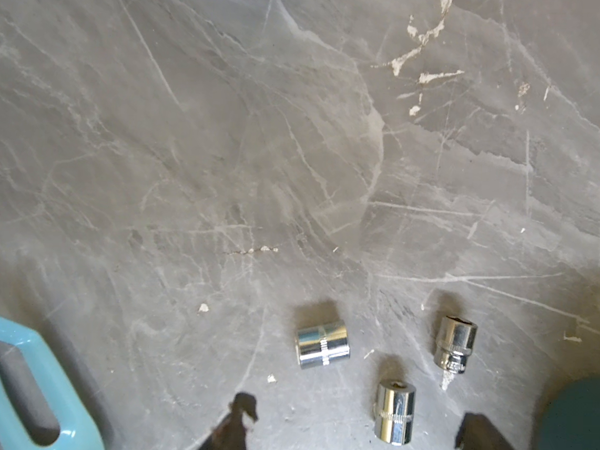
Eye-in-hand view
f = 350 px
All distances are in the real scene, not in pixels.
The estimated distance from pixel (53, 354) to pixel (332, 430) is 14.2 centimeters.
From the viewpoint of this photo, pixel (53, 354) is 18.8 centimeters away.
The z-distance from the camera to pixel (573, 79) is 20.8 centimeters.
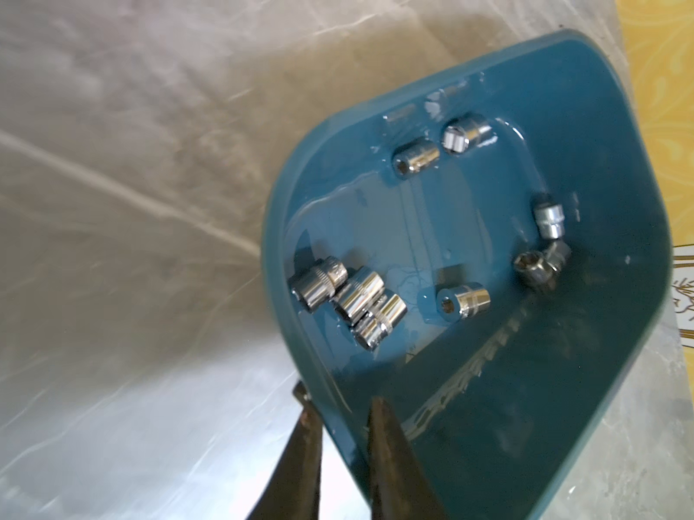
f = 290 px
The estimated distance from pixel (6, 460) to pixel (108, 410) is 3.0 centimeters.
From the viewpoint of this photo, pixel (274, 483) is 6.3 centimeters away.
The z-distance from the camera to pixel (419, 359) is 16.7 centimeters.
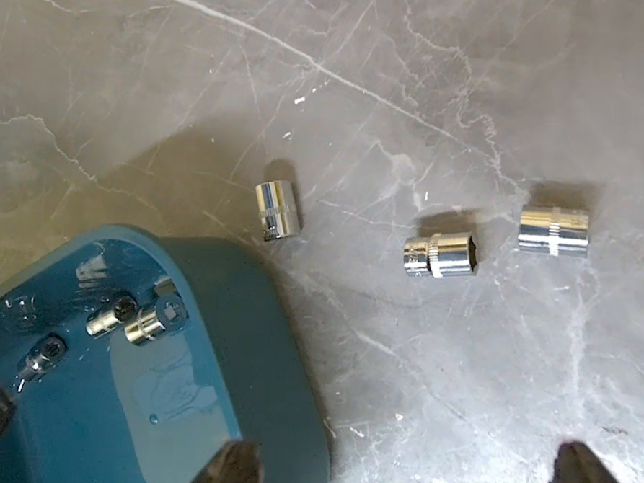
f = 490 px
The estimated distance from pixel (64, 469) to pixel (457, 133) is 31.4 centimeters.
From the viewpoint of this photo, pixel (619, 132) is 17.2 centimeters away.
The z-distance from the camera to pixel (457, 133) is 20.4 centimeters.
